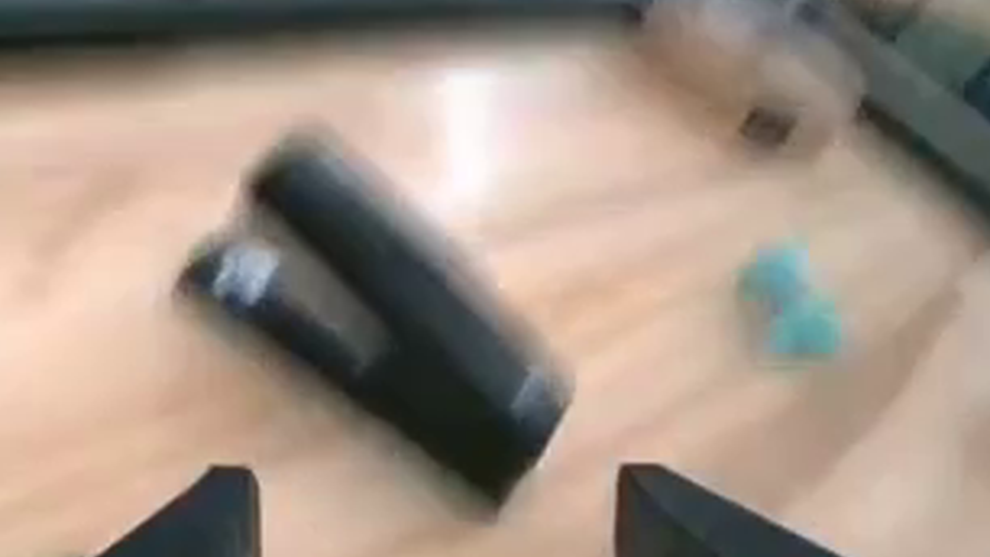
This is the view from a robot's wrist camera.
Range to the dark staple remover at (x=331, y=273)? Measure in cm. A rough figure will do. Format: JSON
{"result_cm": 30}
Planning a pinch grasp on the dark staple remover at (x=331, y=273): how wide is it? Measure in cm. A rough figure will do. Format: JSON
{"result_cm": 5}
What's the end-to-end length of the dark staple remover at (x=331, y=273)? Measure in cm. A rough figure will do. Format: JSON
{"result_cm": 11}
